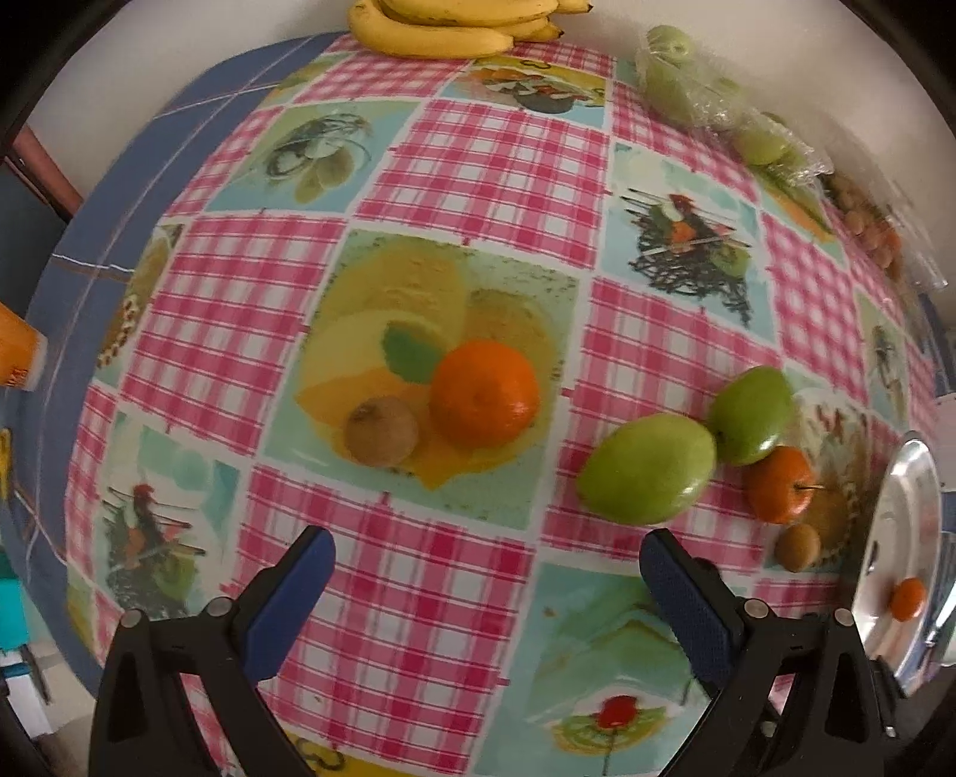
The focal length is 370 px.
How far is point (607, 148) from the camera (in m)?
0.176
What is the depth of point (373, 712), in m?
0.116
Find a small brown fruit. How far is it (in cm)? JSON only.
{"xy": [382, 431], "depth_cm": 11.9}
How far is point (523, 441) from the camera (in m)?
0.143
